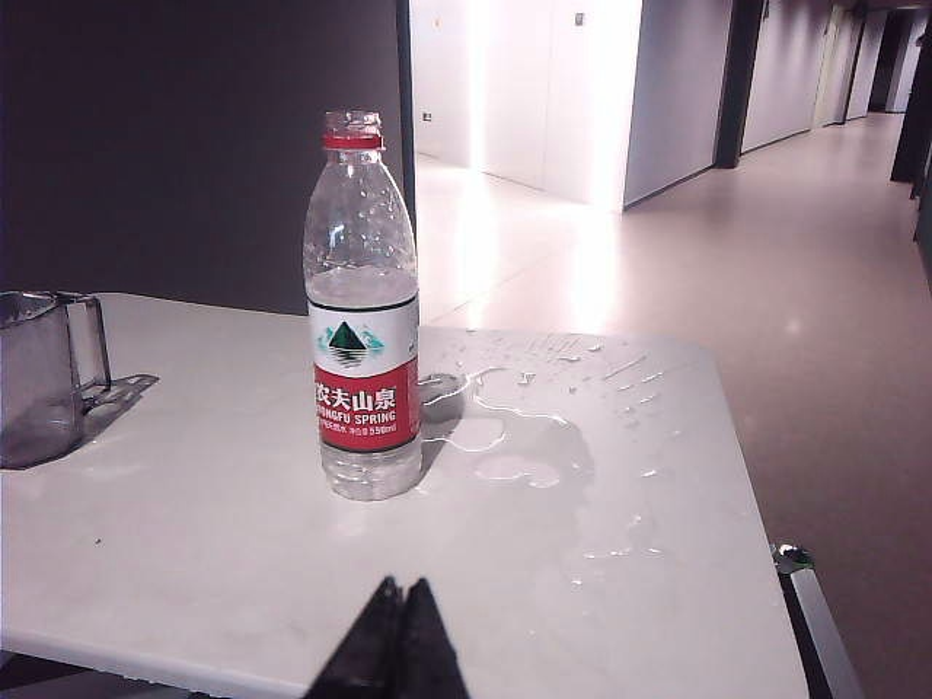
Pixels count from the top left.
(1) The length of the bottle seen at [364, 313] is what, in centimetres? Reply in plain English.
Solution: From one end to the other, the bottle seen at [364, 313] is roughly 22.7 cm.
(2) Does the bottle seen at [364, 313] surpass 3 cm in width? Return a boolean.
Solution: true
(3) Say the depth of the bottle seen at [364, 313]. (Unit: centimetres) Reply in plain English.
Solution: The bottle seen at [364, 313] has a depth from the camera of 36.2 cm.
